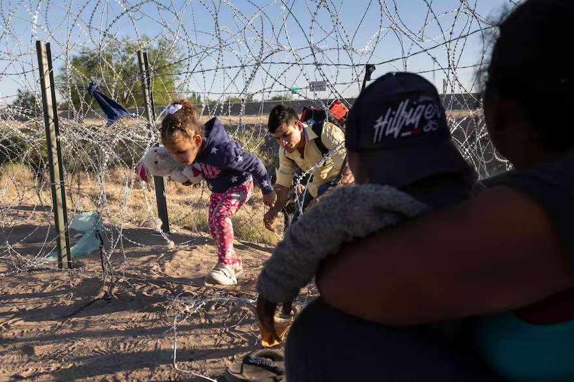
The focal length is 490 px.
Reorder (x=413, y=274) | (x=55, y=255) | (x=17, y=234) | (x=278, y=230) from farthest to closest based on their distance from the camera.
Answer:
(x=278, y=230), (x=17, y=234), (x=55, y=255), (x=413, y=274)

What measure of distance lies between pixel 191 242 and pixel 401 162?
15.7ft

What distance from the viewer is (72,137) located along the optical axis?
394 centimetres

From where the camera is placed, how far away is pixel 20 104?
207 inches

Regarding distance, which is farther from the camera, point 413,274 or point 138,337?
point 138,337

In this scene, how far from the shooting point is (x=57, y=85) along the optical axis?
4273 mm

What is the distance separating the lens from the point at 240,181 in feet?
13.4

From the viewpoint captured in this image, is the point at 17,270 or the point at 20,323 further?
the point at 17,270

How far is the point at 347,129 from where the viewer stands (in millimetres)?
1164

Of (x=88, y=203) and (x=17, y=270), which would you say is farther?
(x=88, y=203)

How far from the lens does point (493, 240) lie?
2.48 feet

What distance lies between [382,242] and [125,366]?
223cm

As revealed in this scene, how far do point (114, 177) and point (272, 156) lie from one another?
176 inches

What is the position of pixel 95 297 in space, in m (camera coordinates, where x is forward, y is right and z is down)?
(3.70, -1.45, 0.81)

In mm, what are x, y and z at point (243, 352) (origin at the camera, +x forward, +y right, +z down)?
(2777, -246, 917)

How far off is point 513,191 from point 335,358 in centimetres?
47

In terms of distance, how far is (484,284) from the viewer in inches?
30.7

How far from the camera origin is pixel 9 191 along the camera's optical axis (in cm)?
1002

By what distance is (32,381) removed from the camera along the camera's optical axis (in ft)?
8.38

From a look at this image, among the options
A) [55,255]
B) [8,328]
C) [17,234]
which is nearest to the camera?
[8,328]

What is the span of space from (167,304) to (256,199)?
7432 millimetres

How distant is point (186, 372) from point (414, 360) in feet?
6.04

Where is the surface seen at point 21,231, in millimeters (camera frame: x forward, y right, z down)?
(6172, -3345, 514)
